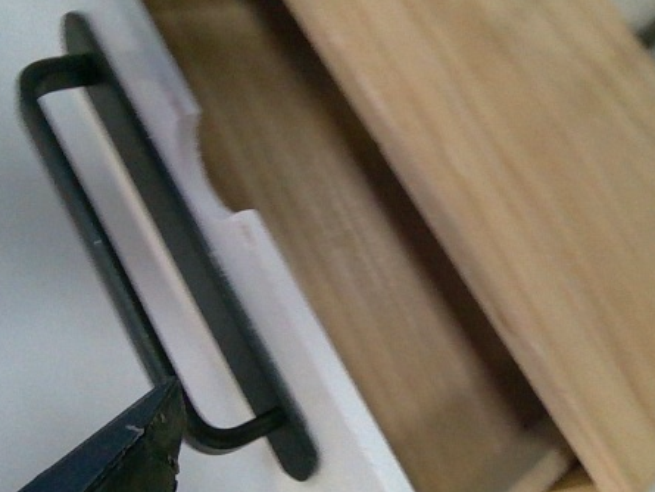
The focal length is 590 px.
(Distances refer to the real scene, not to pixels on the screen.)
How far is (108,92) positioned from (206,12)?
0.103m

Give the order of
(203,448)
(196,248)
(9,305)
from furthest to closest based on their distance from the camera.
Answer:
(9,305)
(196,248)
(203,448)

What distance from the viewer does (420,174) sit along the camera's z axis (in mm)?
228

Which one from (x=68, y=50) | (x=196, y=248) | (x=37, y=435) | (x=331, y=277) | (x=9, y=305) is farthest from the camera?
(x=9, y=305)

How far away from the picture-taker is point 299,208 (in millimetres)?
294

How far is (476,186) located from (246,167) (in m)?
0.114

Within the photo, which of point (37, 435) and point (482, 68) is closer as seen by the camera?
point (482, 68)

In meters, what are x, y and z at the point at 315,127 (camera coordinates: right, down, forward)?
(-0.006, -0.065, 0.323)

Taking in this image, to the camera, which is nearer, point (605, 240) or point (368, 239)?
point (605, 240)

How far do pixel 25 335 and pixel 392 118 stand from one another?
0.243 metres

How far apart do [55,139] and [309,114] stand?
14.4 cm

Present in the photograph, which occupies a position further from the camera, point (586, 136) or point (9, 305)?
point (9, 305)

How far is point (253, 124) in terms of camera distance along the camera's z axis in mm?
304

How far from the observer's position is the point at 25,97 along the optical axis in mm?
218

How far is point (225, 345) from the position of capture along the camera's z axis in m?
0.217

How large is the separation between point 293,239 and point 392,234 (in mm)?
58

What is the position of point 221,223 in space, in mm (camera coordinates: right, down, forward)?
(-36, -8, 205)

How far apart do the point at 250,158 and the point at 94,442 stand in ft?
0.732

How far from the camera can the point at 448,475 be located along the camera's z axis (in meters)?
0.253

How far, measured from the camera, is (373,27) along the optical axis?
0.257 m

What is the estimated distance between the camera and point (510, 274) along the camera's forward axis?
22.1 cm

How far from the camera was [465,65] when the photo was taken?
276 millimetres

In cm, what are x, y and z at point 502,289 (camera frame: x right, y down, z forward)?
(6.6, 1.6, 21.5)
